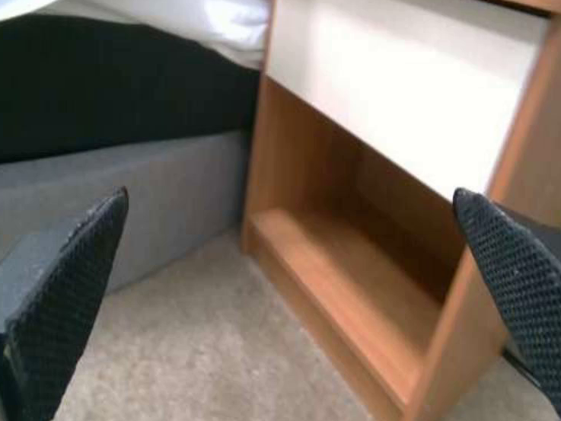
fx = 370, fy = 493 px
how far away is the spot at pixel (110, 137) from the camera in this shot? around 505 mm
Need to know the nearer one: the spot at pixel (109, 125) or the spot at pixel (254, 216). the spot at pixel (109, 125)
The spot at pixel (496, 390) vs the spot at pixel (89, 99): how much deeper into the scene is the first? around 155 mm
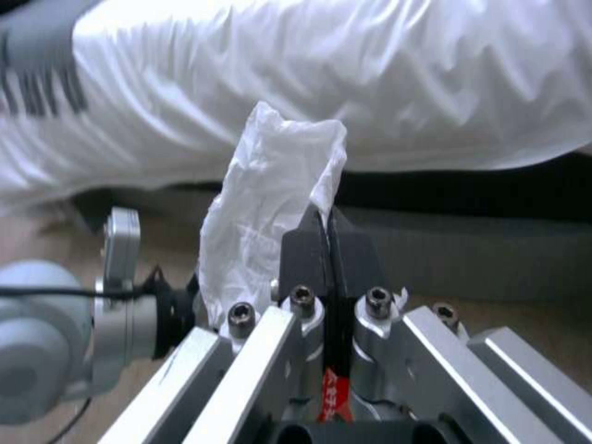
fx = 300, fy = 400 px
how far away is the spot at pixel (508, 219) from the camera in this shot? around 491 mm
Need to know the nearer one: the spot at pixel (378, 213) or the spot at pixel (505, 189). the spot at pixel (505, 189)
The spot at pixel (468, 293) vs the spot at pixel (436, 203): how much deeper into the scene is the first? around 95 mm
